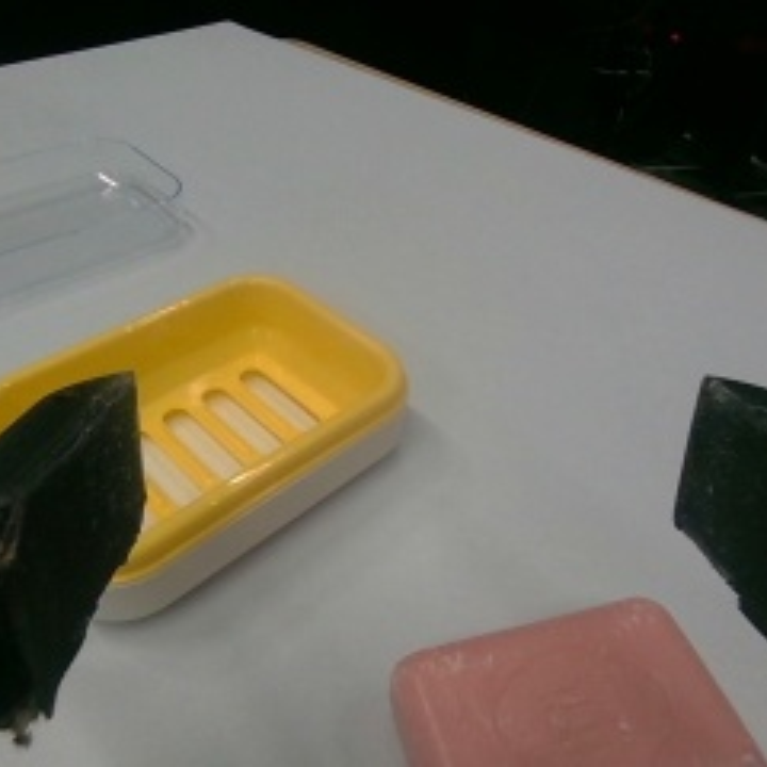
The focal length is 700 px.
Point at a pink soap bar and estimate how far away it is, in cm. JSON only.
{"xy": [583, 688], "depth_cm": 16.3}
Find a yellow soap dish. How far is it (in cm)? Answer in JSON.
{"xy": [273, 391], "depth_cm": 26.9}
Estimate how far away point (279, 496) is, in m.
0.208
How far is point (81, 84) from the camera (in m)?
0.544
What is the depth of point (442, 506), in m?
0.242
